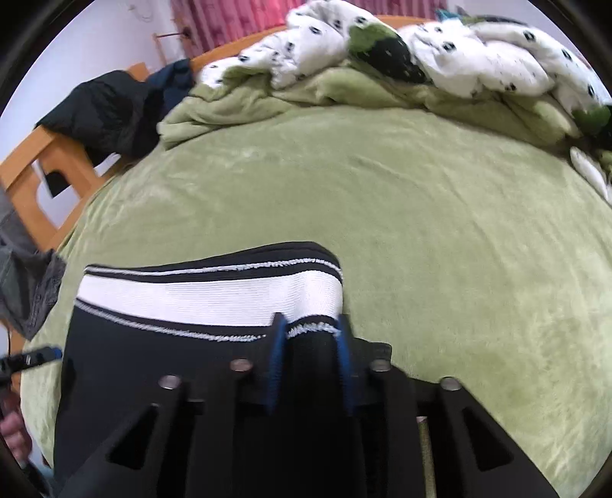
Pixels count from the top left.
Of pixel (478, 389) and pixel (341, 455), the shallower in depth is pixel (341, 455).
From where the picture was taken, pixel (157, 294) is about 0.141 meters away.
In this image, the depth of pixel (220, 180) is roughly 0.340 meters.
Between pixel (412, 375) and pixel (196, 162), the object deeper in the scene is pixel (196, 162).
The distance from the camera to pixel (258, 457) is 0.066 meters.
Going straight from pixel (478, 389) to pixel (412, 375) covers 0.052 meters.
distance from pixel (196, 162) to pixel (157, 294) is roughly 0.385 meters
